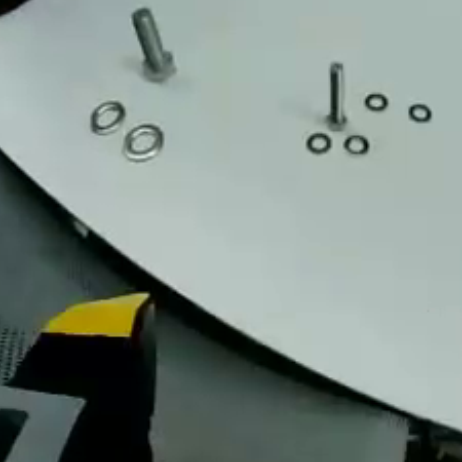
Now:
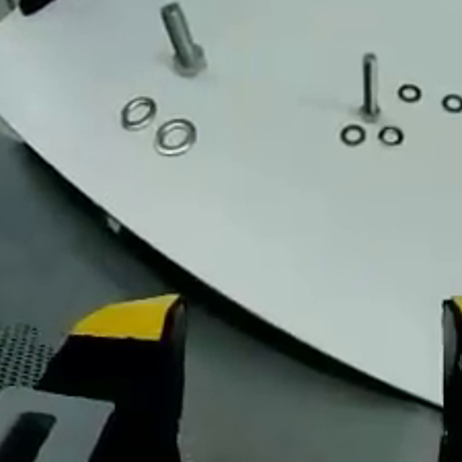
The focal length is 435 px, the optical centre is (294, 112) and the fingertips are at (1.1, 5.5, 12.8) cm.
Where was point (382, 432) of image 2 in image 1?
[348, 438]
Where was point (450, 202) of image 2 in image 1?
[416, 211]
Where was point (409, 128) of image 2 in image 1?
[376, 137]
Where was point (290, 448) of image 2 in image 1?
[258, 453]
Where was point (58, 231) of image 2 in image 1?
[26, 234]
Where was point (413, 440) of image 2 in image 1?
[378, 446]
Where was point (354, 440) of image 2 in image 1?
[321, 446]
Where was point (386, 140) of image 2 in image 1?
[352, 149]
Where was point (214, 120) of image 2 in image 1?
[185, 125]
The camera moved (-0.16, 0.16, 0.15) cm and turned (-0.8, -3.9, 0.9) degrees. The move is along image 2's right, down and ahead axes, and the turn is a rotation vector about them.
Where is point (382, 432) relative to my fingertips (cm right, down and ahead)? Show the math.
Same point in image 1: (348, 438)
Lens distortion: too large to triangulate
Depth by eye ≈ 17.8 cm
Right of the camera ≈ 4.6 cm
Down from the camera ≈ 16.6 cm
Offset = (right, down, depth) − fingertips = (4.6, 16.6, 17.8) − (1.1, 5.5, 12.8) = (3.5, 11.1, 5.0) cm
Is that point where the fingertips would close? no
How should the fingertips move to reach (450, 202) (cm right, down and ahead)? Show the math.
Same point in image 1: (416, 211)
Lens distortion: too large to triangulate
Depth by eye ≈ 27.7 cm
Right of the camera ≈ 10.6 cm
Down from the camera ≈ 6.1 cm
Offset = (right, down, depth) − fingertips = (10.6, 6.1, 27.7) − (1.1, 5.5, 12.8) = (9.5, 0.6, 14.9) cm
Is that point where the fingertips would close? no
